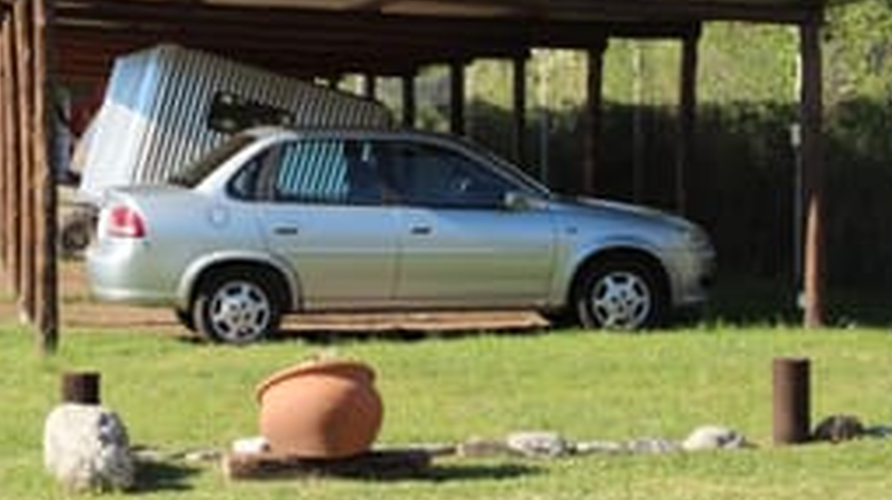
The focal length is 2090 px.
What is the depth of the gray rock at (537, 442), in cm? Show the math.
Endpoints: (503, 443), (572, 443)
Physical size: about 32.2 cm
Size in the image = 572 - 503 = 69 px
Depth = focal length * physical size / size in the image = 2090 * 32.2 / 69 = 975.3 cm
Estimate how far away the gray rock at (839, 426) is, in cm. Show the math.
Endpoints: (812, 429), (867, 429)
Physical size: about 26.6 cm
Size in the image = 867 - 812 = 55 px
Depth = focal length * physical size / size in the image = 2090 * 26.6 / 55 = 1010.8 cm
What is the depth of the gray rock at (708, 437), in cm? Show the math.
Endpoints: (680, 442), (743, 436)
Physical size: about 30.1 cm
Size in the image = sqrt((743 - 680)^2 + (442 - 436)^2) = 63 px
Depth = focal length * physical size / size in the image = 2090 * 30.1 / 63 = 998.6 cm
